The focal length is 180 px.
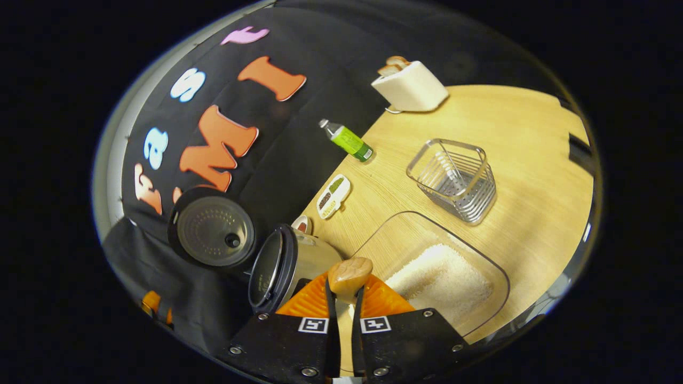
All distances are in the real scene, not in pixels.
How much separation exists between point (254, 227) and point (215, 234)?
108 millimetres

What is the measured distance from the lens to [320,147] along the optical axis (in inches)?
28.62

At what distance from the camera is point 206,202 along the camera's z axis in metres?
0.287

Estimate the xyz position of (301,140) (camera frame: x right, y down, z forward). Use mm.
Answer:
(-178, -273, 687)

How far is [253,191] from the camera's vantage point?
2.368 feet

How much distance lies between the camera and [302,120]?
64.6 cm

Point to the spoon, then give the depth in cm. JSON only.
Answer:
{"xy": [350, 272], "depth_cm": 10.8}

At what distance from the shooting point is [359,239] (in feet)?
1.296

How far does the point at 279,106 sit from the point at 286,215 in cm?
59.4

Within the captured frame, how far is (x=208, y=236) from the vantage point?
301mm

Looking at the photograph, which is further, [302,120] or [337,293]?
[302,120]

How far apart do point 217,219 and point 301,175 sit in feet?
1.592

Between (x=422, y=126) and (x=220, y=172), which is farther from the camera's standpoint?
(x=220, y=172)

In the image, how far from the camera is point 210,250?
301 mm

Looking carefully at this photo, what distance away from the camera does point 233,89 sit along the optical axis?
46.9cm

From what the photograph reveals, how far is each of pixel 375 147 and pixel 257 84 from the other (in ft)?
1.936

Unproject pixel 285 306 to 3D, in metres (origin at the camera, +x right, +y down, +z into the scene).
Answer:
(-0.035, 0.076, 0.079)

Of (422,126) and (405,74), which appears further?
(422,126)

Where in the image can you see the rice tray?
(443, 277)
